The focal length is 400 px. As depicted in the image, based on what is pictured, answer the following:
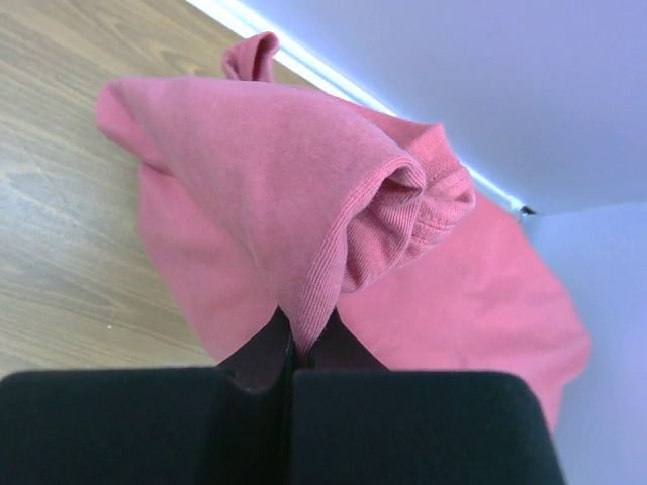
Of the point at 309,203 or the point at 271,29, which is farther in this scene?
the point at 271,29

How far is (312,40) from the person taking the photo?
0.435m

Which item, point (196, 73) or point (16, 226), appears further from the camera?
point (196, 73)

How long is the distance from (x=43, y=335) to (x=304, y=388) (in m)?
0.399

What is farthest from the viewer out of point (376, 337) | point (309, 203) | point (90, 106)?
point (90, 106)

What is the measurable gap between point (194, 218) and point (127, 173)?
195 mm

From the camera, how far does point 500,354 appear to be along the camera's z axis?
35.1 cm

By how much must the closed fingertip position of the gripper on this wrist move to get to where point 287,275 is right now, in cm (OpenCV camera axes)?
(-0.4, -1.2, -4.4)

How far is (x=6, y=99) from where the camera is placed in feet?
1.112

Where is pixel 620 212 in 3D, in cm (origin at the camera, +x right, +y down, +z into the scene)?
(36.5, -4.0, 48.7)

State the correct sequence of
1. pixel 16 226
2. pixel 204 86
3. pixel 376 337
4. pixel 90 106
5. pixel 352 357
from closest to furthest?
1. pixel 352 357
2. pixel 204 86
3. pixel 376 337
4. pixel 16 226
5. pixel 90 106

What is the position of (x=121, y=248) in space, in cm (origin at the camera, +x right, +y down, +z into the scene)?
(-19.1, 0.3, 36.9)

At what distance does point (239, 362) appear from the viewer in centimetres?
8.1

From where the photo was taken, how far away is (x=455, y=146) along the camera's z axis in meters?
0.516

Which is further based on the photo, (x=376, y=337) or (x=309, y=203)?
(x=376, y=337)

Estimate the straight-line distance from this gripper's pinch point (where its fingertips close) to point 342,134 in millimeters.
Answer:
62

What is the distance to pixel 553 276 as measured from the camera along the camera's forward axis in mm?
386

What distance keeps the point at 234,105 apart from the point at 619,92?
354 millimetres

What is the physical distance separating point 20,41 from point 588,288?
64.7 cm

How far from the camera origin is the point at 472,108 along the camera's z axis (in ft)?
1.427

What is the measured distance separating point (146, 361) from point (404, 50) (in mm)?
395

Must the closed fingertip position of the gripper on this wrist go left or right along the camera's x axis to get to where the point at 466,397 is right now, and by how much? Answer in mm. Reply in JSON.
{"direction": "right", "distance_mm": 18}

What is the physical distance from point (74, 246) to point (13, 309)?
70 millimetres

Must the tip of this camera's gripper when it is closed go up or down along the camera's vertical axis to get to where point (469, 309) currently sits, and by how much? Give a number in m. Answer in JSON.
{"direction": "down", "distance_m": 0.037}

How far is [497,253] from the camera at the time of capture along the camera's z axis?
0.358m

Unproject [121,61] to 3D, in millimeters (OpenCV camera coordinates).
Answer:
(-196, -176, 376)

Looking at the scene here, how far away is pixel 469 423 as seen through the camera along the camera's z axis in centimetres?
3.1
